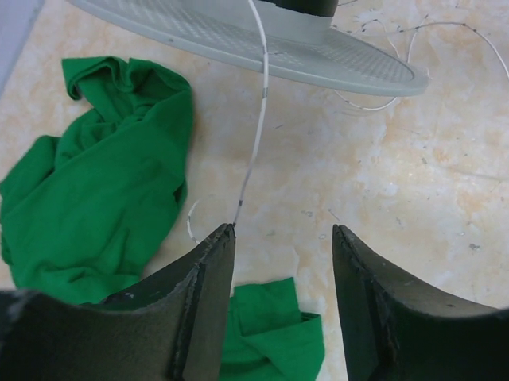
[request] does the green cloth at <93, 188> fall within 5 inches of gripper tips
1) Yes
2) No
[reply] 2
